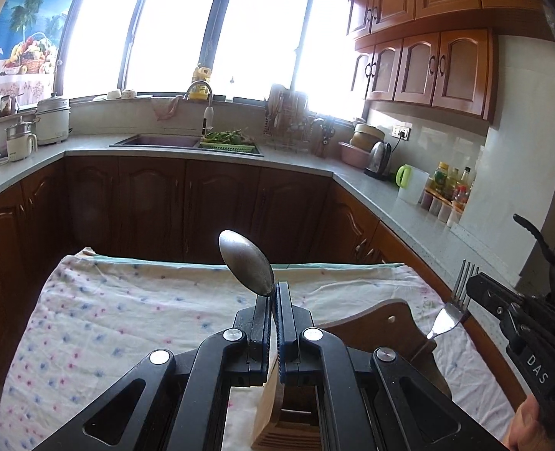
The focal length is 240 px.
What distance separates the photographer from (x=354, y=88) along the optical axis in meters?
1.42

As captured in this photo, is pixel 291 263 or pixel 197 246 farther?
pixel 291 263

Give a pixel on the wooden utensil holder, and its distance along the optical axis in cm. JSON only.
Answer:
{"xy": [382, 322], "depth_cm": 14.7}

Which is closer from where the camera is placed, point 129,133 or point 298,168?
point 298,168

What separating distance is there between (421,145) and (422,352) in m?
1.39

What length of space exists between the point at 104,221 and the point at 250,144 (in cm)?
92.8

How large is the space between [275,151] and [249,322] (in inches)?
52.78

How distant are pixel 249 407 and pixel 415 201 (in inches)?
41.04

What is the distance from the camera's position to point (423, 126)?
114.0 centimetres

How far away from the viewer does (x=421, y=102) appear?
0.83 meters

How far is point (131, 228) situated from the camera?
1085 millimetres

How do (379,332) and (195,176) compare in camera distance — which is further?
(195,176)

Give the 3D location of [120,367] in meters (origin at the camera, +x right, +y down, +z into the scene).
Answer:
(-0.186, 0.170, 0.198)

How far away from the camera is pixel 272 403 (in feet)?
0.37

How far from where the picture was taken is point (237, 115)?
4.624 ft

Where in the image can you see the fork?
(451, 314)

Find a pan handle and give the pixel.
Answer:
[529, 224]

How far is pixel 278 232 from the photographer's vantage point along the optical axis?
49.76 inches

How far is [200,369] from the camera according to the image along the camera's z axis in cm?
6.0

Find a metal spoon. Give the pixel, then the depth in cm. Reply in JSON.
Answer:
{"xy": [247, 263], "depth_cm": 11.4}

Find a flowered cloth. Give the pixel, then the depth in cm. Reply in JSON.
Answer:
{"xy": [109, 314], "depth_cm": 25.8}

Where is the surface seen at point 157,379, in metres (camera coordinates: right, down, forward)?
(-0.035, 0.046, 0.053)
